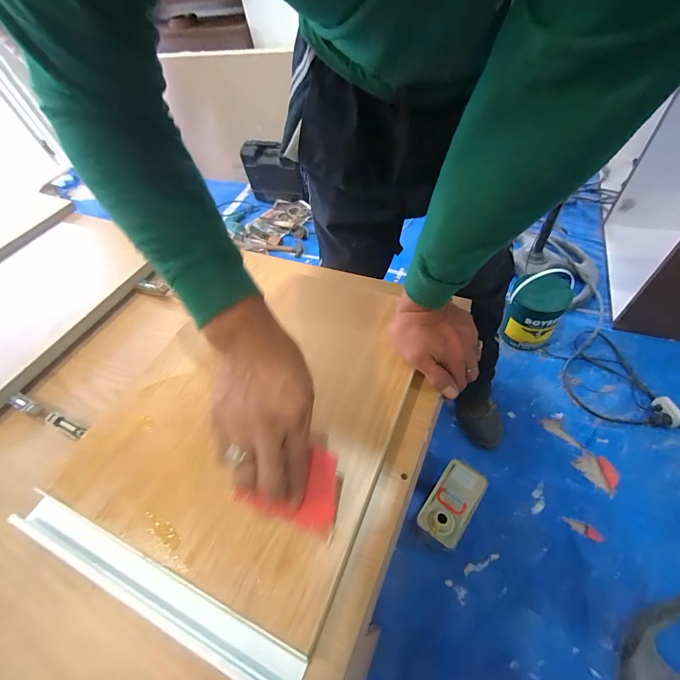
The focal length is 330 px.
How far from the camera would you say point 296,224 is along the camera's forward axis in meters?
1.75

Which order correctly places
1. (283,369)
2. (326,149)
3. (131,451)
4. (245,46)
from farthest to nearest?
(245,46) → (326,149) → (131,451) → (283,369)

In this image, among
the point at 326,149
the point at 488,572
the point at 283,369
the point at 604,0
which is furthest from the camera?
the point at 488,572

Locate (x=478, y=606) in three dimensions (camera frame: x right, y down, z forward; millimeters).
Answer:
(329, 635, 732)

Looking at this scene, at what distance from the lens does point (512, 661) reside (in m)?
0.67

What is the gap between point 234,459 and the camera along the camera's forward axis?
0.910 feet

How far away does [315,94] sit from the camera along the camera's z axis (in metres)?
0.51

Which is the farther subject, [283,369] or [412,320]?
[412,320]

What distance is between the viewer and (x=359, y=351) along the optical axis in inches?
17.09

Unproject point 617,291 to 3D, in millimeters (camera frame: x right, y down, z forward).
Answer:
(1089, -185, 1253)

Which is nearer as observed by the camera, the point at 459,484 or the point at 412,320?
the point at 412,320

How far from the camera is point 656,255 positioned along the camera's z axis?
3.784 feet

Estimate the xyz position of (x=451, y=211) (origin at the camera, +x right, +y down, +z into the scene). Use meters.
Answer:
(0.100, -0.113, 0.294)

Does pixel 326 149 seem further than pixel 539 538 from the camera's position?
No

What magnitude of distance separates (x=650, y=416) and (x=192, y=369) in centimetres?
122.1

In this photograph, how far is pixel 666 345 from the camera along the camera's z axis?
1.10m

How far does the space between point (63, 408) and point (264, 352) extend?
0.38 meters

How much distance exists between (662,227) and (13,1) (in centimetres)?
167.4

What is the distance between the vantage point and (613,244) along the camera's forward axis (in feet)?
4.30

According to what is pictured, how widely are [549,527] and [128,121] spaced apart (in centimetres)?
110.8

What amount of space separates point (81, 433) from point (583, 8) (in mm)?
595

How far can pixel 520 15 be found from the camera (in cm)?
19.8
